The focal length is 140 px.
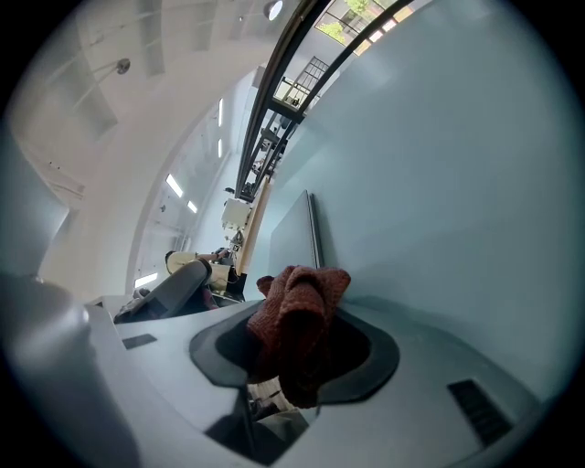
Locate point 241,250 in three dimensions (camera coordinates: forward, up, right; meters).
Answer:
(1.068, -0.148, -0.421)

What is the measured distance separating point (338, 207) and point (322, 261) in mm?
69

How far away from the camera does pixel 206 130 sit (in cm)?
360.6

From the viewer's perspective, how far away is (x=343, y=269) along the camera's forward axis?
126 mm

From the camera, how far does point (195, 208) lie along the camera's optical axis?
4.976 meters

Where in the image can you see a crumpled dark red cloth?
(299,311)

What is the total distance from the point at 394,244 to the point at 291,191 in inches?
11.48

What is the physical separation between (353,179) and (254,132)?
2.992 feet

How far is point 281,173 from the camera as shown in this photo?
55.8 cm

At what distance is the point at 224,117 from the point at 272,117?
3389 millimetres

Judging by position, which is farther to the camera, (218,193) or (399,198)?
(218,193)

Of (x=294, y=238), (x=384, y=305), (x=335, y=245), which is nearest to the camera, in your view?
(x=384, y=305)

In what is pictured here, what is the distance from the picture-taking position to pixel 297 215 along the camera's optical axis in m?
0.231

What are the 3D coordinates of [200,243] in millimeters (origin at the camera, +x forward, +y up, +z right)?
(4901, -440, -3743)

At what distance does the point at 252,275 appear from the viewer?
0.434m

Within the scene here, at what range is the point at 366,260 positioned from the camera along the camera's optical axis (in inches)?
4.16

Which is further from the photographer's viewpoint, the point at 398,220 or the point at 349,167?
the point at 349,167

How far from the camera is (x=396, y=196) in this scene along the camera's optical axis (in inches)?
3.76
